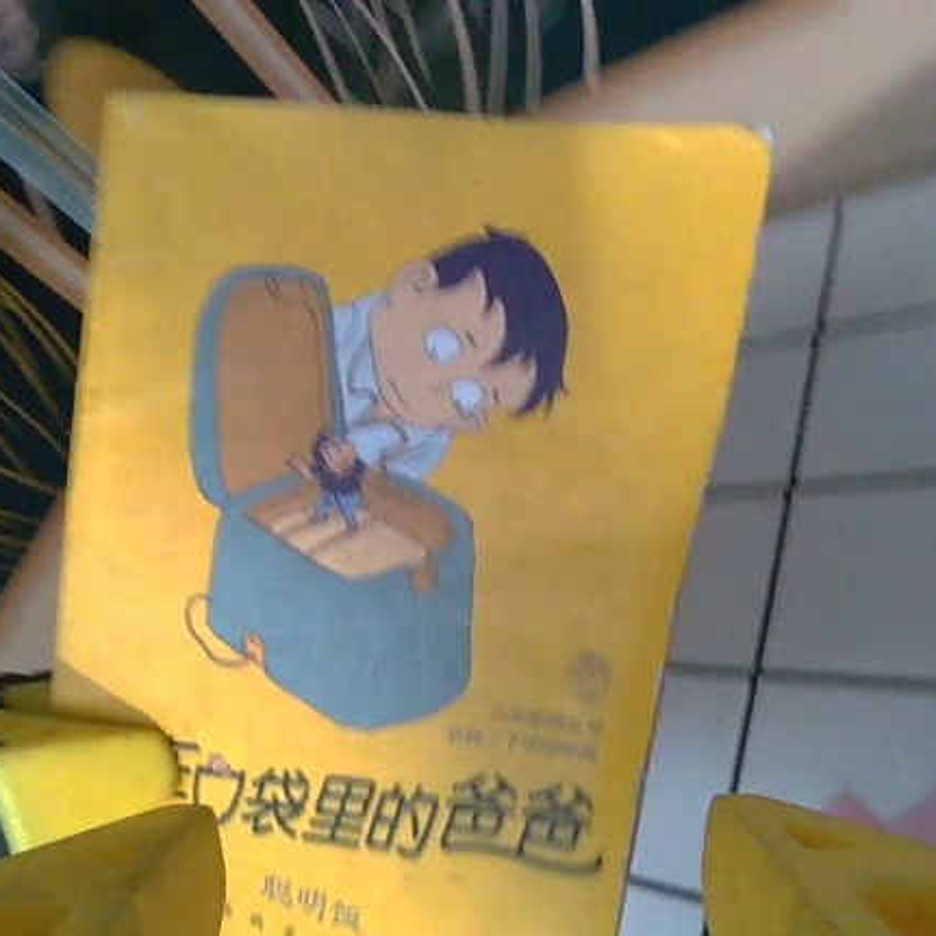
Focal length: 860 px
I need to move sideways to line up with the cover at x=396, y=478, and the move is 1.1cm left.
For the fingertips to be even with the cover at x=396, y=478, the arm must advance 9.2cm.
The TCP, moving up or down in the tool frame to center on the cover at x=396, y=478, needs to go 0.4cm up.
